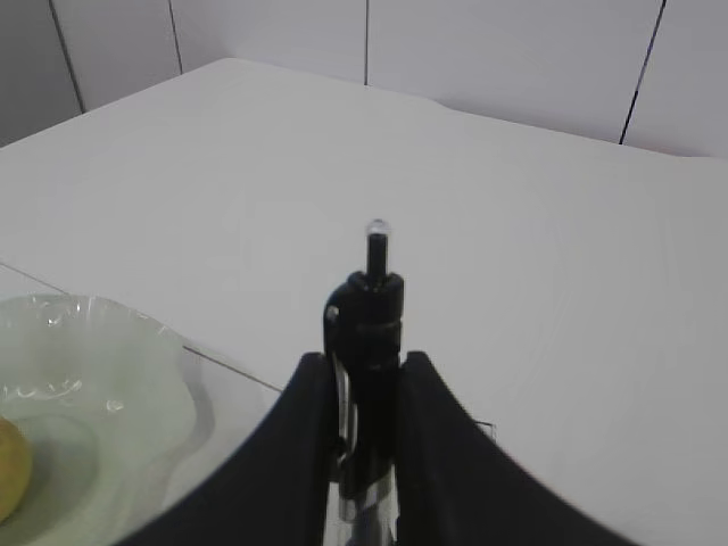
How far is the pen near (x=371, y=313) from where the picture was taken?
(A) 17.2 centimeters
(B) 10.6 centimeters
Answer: (B) 10.6 centimeters
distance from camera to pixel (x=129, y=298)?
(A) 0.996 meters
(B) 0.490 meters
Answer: (B) 0.490 meters
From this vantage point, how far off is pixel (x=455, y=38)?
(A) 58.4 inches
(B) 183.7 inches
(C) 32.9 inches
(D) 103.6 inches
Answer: (C) 32.9 inches
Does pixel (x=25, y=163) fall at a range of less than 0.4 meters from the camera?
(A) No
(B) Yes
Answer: (A) No
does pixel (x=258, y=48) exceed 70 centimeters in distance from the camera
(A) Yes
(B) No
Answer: (A) Yes
